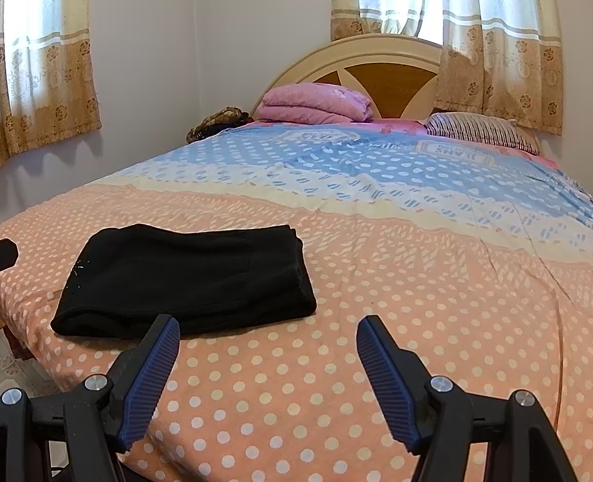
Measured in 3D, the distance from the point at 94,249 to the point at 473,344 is 44cm.
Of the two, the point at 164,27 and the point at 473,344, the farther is the point at 164,27.
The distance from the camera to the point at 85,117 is 134cm.
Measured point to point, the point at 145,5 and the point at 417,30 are 177cm apart.
